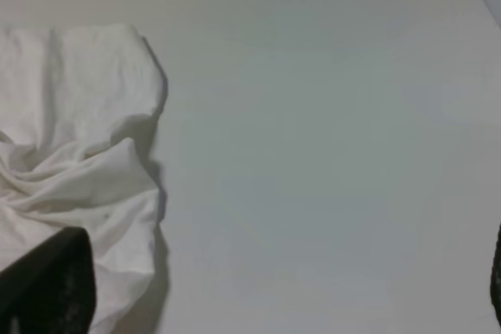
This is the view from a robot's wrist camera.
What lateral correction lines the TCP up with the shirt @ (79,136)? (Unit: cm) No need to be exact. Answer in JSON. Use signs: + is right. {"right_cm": -17}
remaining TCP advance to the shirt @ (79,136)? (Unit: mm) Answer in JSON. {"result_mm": 310}
